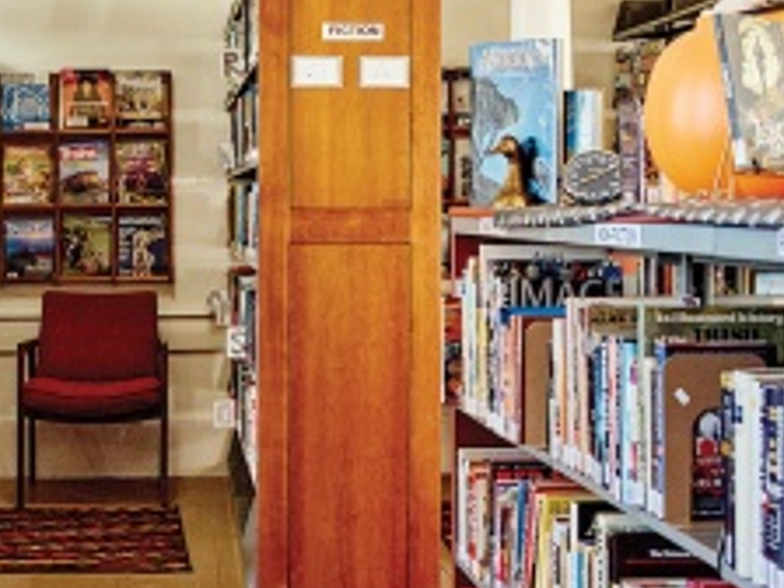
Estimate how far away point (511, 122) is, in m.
3.45
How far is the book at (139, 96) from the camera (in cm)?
802.3
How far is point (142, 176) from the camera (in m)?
8.04
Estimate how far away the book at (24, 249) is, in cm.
804.7
